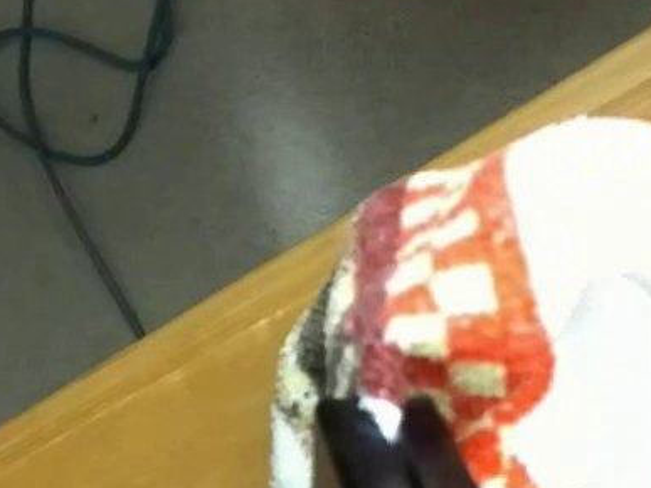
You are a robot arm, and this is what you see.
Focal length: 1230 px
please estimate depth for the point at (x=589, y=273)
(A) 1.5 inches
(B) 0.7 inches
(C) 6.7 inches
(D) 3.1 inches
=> C
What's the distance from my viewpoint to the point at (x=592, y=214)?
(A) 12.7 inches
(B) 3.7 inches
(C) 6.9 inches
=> C
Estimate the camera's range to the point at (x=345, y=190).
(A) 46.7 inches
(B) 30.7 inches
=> A
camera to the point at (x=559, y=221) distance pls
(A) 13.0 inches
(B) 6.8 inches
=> B
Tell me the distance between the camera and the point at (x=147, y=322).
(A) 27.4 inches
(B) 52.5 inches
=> B
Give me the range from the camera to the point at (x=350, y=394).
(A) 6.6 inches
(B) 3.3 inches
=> A
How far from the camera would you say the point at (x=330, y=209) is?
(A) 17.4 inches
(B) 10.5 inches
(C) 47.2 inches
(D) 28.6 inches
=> C
